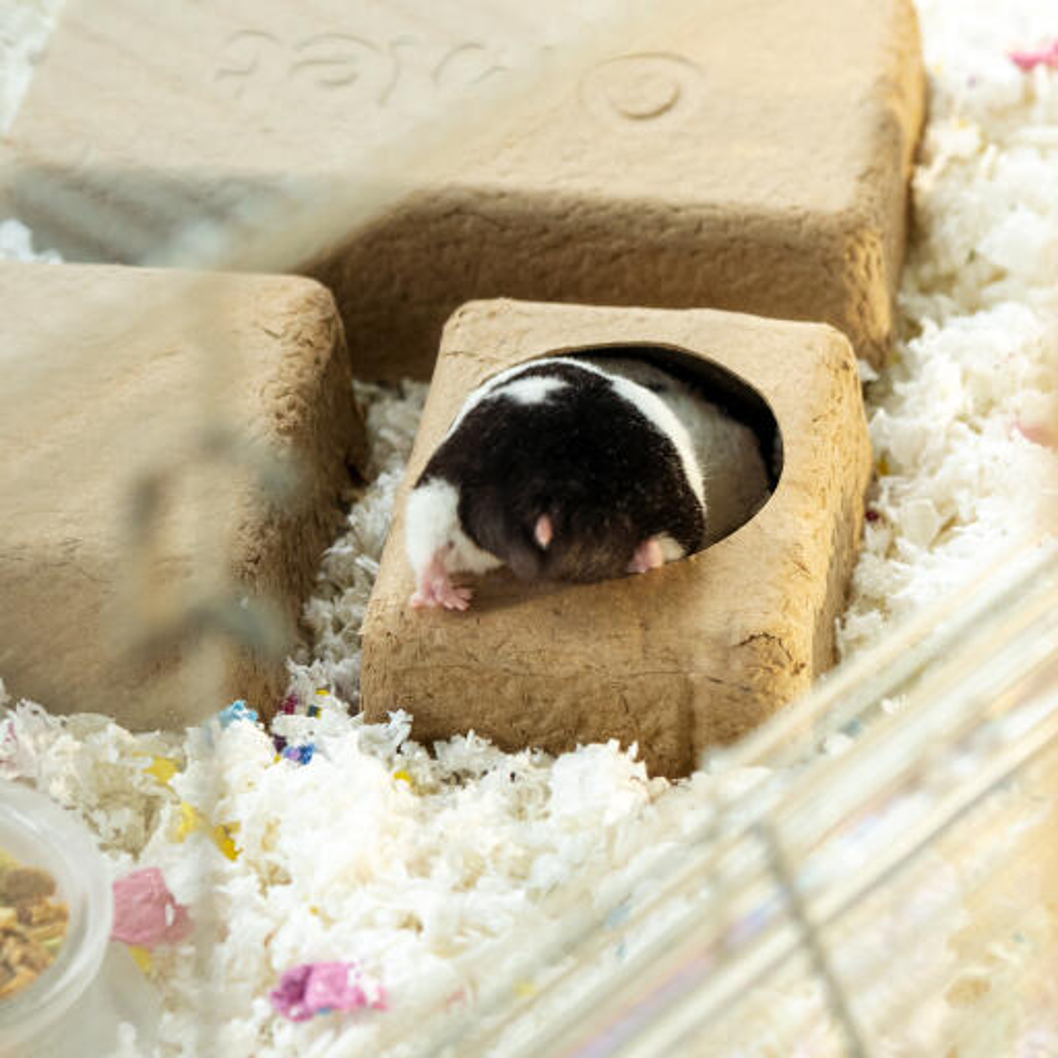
the hamster at pixel (579,478) how wide
[cm] No need to be exact. Reply in plain English. roughly 5 cm
For a 27 cm opening, is the beige cardboard block at pixel (664,616) narrow enough? yes
